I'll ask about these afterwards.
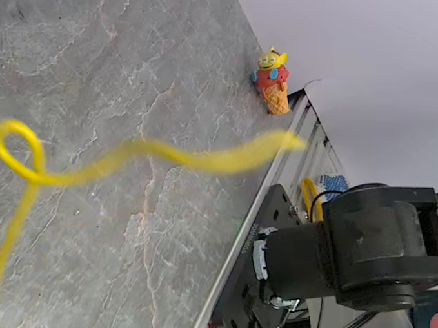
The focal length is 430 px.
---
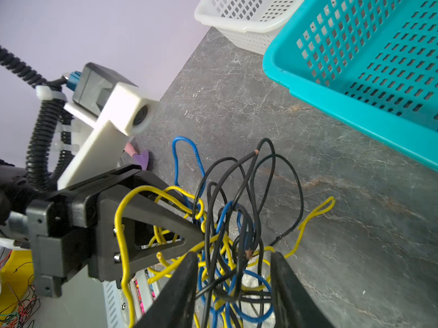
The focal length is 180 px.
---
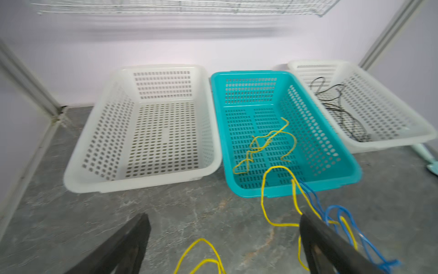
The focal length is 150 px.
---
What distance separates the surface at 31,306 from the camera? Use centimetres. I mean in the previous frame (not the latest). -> I'd estimate 57.0 centimeters.
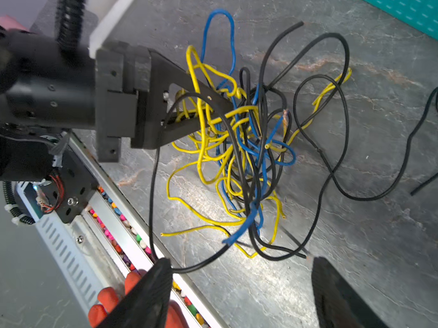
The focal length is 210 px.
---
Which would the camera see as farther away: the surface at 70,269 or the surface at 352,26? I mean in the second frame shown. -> The more distant is the surface at 352,26.
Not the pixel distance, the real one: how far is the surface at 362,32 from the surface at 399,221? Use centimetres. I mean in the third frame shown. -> About 60.5 centimeters.
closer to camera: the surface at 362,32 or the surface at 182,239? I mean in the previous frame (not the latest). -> The surface at 182,239 is closest.
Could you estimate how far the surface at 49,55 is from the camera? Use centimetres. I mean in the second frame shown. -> About 45.7 centimeters from the camera.
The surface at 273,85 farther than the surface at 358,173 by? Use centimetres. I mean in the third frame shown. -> Estimated 21.6 centimeters.
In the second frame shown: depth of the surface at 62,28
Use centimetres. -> Somewhere near 44.4 centimeters.
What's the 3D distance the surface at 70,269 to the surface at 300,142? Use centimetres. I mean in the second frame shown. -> Looks like 25.7 centimeters.
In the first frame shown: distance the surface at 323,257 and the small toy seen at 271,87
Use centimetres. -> approx 21.4 centimeters
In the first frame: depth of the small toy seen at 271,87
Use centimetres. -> Its depth is about 52.8 centimeters.
